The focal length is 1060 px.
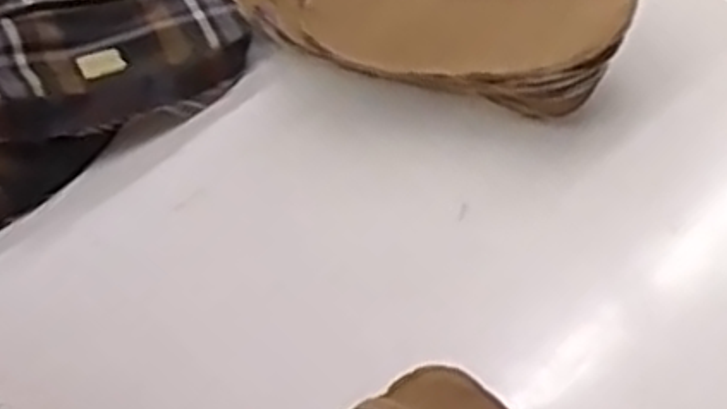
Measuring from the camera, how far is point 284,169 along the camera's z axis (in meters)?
0.59

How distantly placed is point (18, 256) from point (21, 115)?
7.5 cm

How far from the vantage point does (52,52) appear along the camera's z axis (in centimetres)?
59.7

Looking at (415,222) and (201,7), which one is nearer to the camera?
(415,222)

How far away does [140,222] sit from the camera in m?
0.57

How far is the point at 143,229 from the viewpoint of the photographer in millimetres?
570

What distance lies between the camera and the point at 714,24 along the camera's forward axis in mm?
631

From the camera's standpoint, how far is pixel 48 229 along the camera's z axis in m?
0.57

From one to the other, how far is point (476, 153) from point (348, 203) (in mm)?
78

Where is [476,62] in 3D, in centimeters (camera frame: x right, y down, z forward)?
(6.2, -7.7, 57.9)

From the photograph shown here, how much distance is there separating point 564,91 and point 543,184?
0.05 m

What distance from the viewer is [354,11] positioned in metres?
0.61

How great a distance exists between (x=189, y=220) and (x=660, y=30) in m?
0.30

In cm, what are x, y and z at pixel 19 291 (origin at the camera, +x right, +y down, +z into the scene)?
(-17.9, 4.5, 54.9)

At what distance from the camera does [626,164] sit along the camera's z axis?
0.59 m

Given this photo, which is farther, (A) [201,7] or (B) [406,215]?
(A) [201,7]

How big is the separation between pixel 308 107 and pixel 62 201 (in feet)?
0.48

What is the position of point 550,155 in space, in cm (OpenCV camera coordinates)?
(10.5, -2.7, 59.1)

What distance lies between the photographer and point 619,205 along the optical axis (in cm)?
58.4
